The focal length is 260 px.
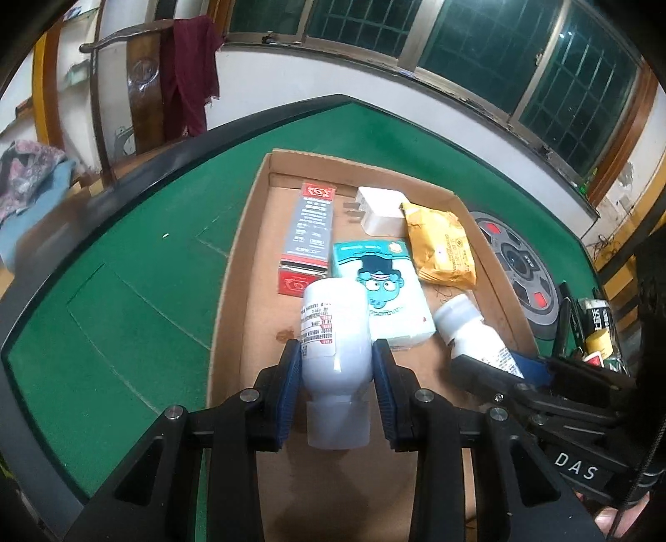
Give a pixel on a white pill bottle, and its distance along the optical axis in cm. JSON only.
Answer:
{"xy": [336, 334], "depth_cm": 10.7}

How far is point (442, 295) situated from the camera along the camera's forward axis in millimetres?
192

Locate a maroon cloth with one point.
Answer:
(183, 71)

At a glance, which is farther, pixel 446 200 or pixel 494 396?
pixel 446 200

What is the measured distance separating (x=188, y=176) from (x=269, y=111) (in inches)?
9.30

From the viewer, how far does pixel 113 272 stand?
0.430 ft

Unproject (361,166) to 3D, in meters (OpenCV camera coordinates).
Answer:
(0.026, -0.107, 0.218)

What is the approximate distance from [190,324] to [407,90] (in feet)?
4.347

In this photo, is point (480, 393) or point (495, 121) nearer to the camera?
point (480, 393)

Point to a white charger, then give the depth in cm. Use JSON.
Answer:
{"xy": [381, 209], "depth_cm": 20.0}

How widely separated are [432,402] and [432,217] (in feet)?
0.527

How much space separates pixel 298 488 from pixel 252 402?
0.212 ft

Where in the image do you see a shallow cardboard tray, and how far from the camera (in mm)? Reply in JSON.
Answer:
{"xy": [233, 267], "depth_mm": 122}

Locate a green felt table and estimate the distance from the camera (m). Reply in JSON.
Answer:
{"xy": [125, 292], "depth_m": 0.127}

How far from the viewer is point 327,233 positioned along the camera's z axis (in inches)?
6.29

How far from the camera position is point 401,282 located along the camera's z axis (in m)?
0.157

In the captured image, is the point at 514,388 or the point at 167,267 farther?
the point at 167,267

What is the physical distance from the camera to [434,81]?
919 millimetres

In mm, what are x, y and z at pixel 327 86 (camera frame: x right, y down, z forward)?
(-27, -1017, 1036)

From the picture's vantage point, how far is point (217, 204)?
195 millimetres

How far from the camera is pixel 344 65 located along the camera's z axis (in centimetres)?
93.3

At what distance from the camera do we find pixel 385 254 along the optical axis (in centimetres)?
16.9
